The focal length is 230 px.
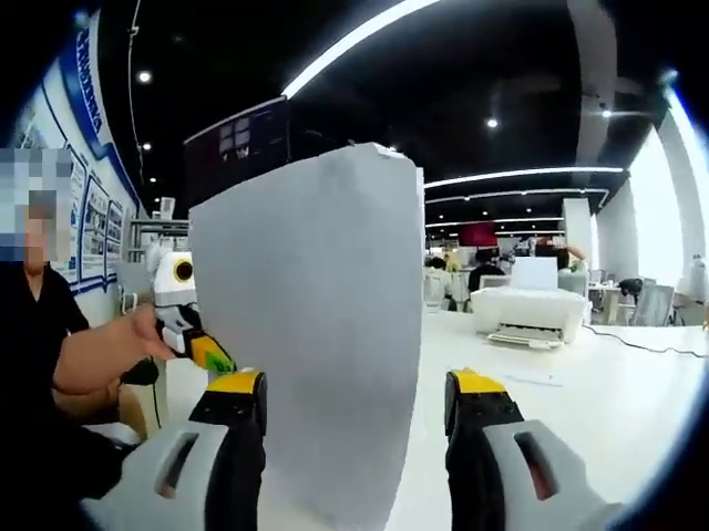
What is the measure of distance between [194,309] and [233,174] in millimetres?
732

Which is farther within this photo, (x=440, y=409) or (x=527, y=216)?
(x=527, y=216)

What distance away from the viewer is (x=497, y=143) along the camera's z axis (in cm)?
258.2

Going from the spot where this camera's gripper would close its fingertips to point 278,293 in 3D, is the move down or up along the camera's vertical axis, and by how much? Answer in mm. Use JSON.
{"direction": "up", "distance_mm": 40}

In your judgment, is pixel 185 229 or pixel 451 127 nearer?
pixel 451 127

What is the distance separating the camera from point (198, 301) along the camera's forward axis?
19.1 cm

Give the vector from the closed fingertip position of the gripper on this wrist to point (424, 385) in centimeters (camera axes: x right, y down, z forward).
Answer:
(12.8, 17.7, 28.1)

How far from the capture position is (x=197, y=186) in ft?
2.660

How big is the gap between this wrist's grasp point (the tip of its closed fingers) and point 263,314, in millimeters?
79

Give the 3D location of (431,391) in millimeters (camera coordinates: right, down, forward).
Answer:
(146, 233, 384)

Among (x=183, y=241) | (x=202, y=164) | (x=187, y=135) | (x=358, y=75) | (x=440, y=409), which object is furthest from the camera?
(x=183, y=241)

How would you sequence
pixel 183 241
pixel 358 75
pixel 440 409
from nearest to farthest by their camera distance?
pixel 440 409, pixel 358 75, pixel 183 241

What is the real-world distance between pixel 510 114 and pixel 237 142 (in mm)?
3023

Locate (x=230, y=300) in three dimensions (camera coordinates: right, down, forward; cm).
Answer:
(-9.7, 2.5, 16.4)

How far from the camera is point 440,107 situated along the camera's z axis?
7.193ft

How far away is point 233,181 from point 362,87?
7.075 feet

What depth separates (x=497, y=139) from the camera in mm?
2507

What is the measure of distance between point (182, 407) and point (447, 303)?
281.0cm

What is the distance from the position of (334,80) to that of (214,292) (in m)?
2.673

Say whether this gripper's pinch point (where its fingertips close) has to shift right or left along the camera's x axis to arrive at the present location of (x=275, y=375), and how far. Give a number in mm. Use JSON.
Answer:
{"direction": "left", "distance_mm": 67}

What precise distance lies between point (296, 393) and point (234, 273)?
9.7cm

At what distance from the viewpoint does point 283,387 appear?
0.143 meters

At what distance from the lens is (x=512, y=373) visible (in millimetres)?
397

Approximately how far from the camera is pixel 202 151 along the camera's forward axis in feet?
2.490

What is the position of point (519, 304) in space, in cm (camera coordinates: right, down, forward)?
(52.8, 11.5, 61.1)

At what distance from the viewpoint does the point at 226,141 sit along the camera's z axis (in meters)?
0.725

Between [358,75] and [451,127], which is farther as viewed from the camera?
[451,127]
